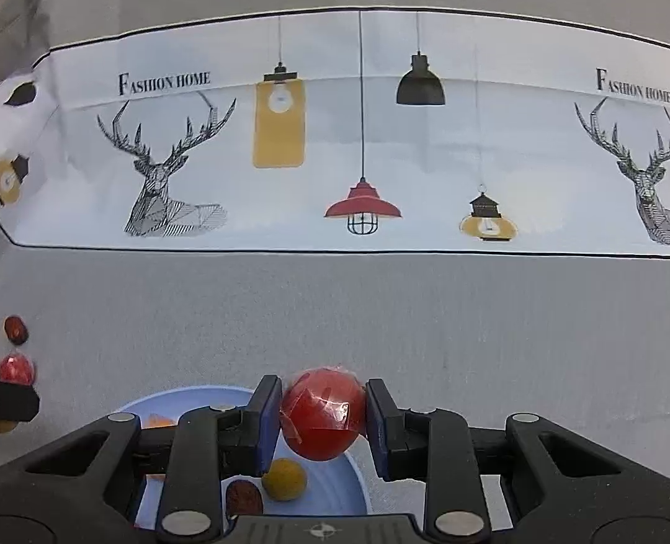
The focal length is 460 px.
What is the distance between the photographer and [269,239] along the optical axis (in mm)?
478

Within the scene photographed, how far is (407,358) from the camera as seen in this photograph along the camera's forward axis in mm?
344

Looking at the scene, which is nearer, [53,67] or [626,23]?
[626,23]

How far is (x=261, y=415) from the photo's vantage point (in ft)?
0.350

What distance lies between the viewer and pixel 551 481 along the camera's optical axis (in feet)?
0.210

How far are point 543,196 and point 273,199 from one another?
311mm

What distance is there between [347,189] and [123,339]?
286 mm

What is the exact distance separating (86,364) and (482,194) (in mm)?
439

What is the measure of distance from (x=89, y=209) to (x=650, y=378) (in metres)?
0.631

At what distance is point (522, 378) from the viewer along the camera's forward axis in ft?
1.049

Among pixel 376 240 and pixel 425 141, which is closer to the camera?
pixel 376 240

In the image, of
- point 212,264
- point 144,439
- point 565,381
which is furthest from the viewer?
point 212,264

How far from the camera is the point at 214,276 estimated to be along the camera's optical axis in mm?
433

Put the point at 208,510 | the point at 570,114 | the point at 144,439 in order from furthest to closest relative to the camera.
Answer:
the point at 570,114 > the point at 144,439 > the point at 208,510

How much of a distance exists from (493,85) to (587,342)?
31.8cm

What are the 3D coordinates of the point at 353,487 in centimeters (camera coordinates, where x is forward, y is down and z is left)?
(23.9, 12.0, -1.1)

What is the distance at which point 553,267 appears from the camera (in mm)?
425

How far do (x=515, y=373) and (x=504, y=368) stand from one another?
10 millimetres

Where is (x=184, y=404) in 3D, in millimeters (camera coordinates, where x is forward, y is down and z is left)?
(289, 88, 100)

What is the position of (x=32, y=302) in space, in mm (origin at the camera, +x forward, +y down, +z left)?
(403, 30, 311)

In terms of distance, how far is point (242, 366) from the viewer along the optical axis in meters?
0.343

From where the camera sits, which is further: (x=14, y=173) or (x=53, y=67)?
(x=53, y=67)

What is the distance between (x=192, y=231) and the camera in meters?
0.493
